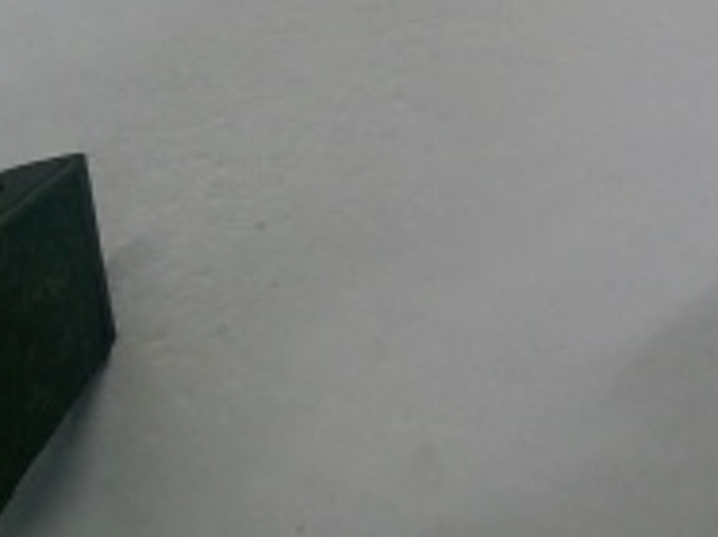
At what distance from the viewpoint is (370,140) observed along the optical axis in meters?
0.106

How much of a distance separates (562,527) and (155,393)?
0.154 feet

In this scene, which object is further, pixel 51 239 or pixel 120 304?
pixel 120 304

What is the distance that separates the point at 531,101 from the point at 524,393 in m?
0.038

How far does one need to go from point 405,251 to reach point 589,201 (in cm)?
2.4

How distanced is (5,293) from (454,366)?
0.047 meters

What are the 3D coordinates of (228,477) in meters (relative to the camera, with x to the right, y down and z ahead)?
(-0.014, 0.022, 0.093)

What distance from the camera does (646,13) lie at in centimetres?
11.0

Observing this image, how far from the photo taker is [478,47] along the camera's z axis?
0.110m

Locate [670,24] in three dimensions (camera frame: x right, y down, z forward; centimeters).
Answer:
(4.3, -3.4, 10.9)

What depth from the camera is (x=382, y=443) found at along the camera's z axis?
0.306ft

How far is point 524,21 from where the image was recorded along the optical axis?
0.364 ft

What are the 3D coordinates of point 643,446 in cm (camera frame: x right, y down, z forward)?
(3.1, 2.0, 9.0)

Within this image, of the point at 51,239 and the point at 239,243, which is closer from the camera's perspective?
the point at 51,239

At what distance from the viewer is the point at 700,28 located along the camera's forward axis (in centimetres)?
10.9

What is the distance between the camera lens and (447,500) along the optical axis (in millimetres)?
90

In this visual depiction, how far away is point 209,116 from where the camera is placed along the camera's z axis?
0.109 metres

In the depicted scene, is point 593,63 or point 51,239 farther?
point 593,63

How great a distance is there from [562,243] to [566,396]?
0.061 ft

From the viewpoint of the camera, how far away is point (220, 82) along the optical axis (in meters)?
0.111

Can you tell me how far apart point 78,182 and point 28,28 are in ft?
0.138
